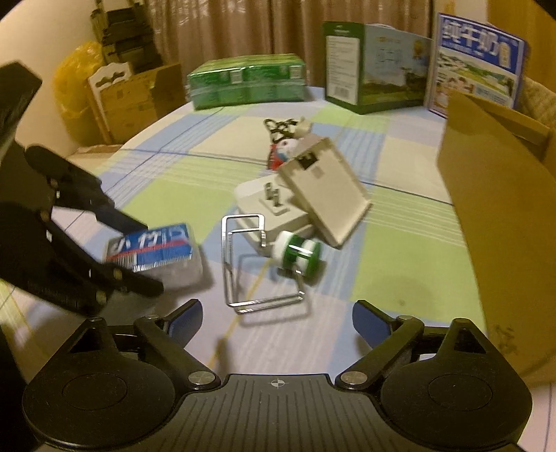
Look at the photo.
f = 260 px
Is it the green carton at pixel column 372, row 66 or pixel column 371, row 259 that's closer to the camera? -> Pixel column 371, row 259 is nearer.
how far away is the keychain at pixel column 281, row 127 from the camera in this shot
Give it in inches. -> It's 13.8 inches away.
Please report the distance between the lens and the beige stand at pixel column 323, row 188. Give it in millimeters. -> Close to 242 millimeters.
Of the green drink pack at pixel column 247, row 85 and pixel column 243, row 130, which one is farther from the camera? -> The green drink pack at pixel column 247, row 85 is deeper.
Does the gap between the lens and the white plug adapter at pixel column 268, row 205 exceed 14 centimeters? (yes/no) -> yes
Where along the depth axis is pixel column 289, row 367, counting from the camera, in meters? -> About 0.161 meters.
